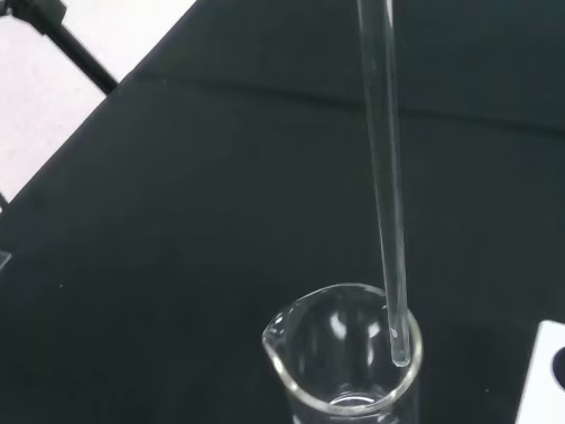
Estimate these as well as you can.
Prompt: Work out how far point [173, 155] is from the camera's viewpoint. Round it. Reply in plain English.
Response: It's roughly 58 centimeters from the lens.

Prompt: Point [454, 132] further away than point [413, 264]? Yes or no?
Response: Yes

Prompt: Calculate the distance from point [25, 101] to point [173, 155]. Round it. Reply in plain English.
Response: Close to 161 centimeters.

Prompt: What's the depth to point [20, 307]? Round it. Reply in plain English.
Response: Roughly 49 centimeters from the viewpoint.

